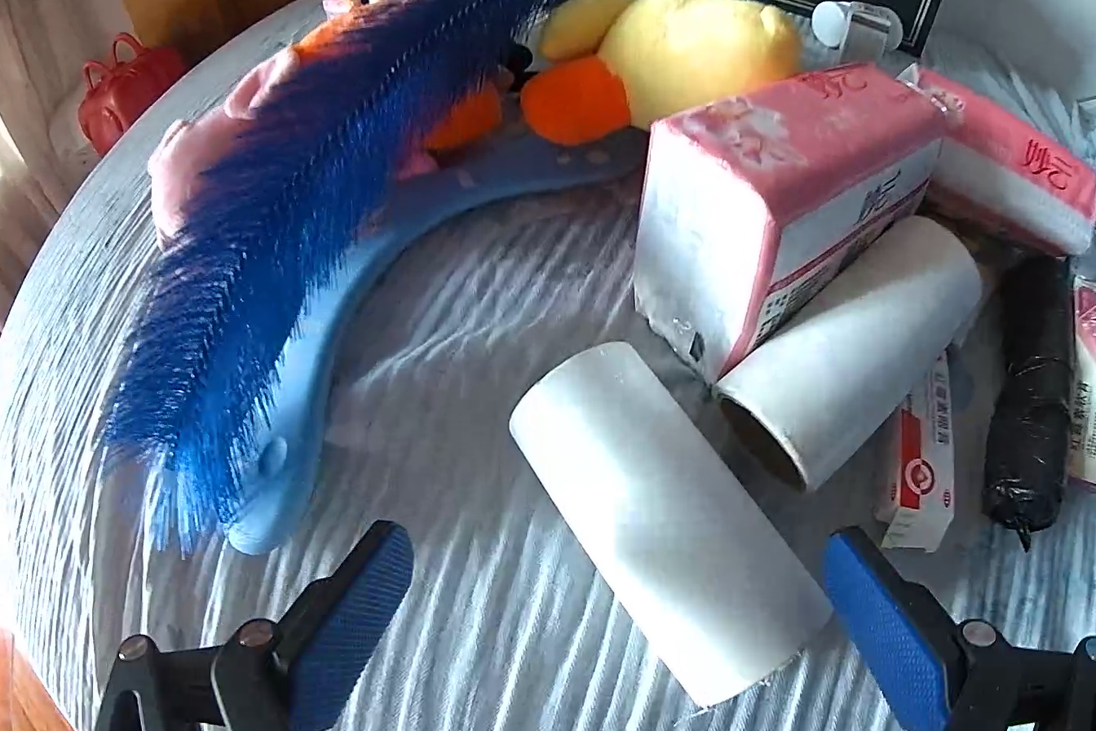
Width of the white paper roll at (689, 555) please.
About 4.4 cm
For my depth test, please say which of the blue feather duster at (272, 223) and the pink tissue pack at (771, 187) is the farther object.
The blue feather duster
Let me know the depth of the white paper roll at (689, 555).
About 11.8 cm
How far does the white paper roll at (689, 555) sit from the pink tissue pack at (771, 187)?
About 9.1 cm
